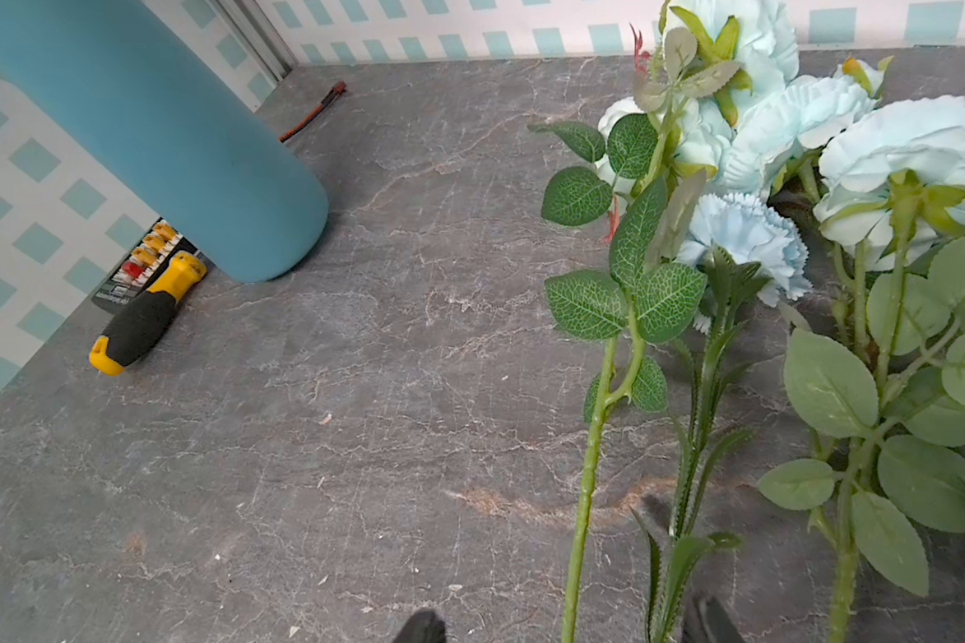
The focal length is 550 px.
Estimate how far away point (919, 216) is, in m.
0.242
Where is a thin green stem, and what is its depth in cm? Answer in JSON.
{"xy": [608, 360], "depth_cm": 24.9}
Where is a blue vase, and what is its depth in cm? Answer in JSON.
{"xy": [54, 20], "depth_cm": 30.0}
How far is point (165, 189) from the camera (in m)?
0.373
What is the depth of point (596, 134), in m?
0.311
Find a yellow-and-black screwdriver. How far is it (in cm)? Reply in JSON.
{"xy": [136, 326], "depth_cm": 43.8}
